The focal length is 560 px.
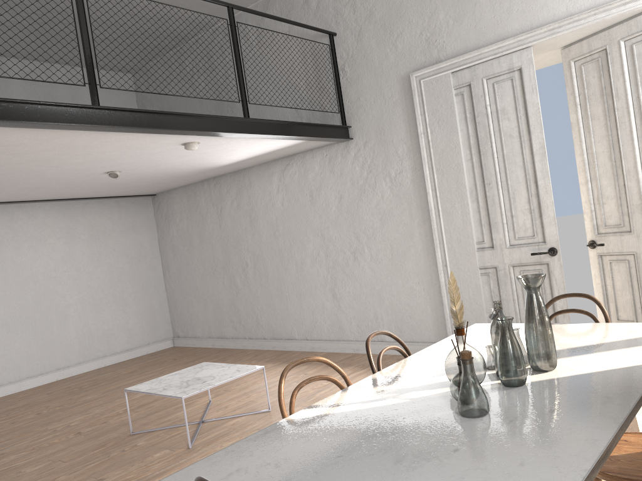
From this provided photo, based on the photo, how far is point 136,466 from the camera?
3.98 metres

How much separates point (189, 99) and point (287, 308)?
11.2 feet

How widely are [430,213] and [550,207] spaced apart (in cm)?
117

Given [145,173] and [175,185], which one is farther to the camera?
[175,185]

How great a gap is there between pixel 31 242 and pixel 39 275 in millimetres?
456

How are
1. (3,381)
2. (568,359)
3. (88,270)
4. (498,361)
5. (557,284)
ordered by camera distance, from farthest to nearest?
1. (88,270)
2. (3,381)
3. (557,284)
4. (568,359)
5. (498,361)

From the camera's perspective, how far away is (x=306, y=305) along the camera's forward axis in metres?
7.01

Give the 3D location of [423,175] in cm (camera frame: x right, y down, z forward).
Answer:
(106, -72, 572)

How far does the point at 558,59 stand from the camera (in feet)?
18.2

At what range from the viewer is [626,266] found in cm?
487

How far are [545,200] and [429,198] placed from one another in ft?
3.72

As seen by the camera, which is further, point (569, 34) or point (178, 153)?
point (178, 153)

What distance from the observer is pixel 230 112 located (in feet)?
24.7

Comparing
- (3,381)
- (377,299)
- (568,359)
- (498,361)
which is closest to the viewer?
(498,361)

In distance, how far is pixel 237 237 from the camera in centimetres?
771

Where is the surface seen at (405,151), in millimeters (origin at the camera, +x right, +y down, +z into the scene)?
(884, -987, 5828)

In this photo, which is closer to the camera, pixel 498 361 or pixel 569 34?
pixel 498 361

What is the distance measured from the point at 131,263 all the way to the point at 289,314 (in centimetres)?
295

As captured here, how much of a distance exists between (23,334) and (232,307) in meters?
2.74

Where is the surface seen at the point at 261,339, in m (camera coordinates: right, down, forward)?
(-0.81, 1.29, 7.61)

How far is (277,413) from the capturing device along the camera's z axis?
4.72m

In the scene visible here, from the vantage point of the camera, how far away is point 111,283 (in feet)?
27.3

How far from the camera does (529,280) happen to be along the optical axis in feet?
7.17
